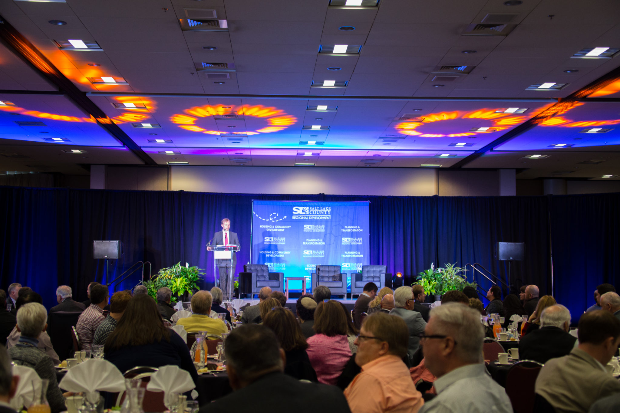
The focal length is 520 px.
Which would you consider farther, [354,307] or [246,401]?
[354,307]

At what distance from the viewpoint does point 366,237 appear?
14.7 metres

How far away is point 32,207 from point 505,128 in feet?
37.4

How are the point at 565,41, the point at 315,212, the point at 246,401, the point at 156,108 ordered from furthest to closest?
the point at 315,212 → the point at 156,108 → the point at 565,41 → the point at 246,401

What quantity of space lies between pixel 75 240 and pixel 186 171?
3.71 metres

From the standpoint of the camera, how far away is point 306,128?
1131 centimetres

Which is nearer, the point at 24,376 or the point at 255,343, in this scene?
the point at 255,343

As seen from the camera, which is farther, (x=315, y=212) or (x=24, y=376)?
(x=315, y=212)

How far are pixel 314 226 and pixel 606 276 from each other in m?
7.76

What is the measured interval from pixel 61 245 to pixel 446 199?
1057 centimetres

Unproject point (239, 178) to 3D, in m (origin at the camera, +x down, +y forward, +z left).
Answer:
(-0.84, 15.62, 2.12)

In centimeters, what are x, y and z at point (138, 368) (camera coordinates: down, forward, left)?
(90, 288, 96)

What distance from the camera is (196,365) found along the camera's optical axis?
12.7ft

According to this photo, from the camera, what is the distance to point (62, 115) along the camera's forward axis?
33.0 feet

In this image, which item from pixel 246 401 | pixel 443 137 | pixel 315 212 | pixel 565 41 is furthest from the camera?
pixel 315 212

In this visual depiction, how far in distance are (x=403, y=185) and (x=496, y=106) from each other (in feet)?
20.7

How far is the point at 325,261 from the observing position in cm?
1451

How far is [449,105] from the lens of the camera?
9.54 m

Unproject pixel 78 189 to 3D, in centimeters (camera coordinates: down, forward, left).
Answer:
(-45, 1371, 613)

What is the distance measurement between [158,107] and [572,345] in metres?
8.32

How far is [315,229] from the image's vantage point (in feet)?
48.0

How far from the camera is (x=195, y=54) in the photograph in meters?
7.33

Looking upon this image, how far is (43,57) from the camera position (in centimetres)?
747
